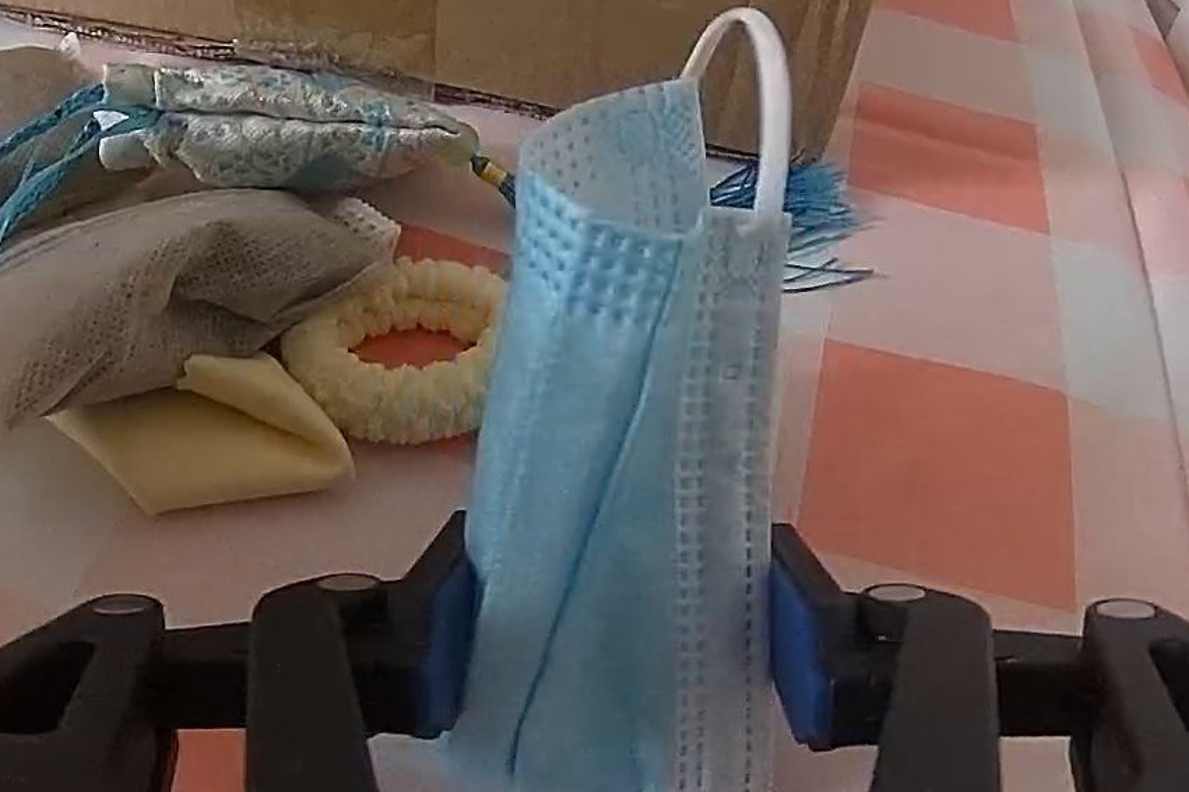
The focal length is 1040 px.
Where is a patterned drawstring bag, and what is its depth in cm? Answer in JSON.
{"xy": [271, 141], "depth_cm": 19.6}
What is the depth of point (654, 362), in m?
0.103
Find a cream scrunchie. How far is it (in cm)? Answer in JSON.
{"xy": [404, 365], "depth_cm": 18.8}
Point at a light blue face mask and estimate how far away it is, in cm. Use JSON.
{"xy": [635, 463], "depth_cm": 10.6}
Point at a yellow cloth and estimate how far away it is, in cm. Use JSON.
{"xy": [215, 449], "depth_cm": 16.5}
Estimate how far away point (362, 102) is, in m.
0.198
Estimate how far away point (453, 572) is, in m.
0.106
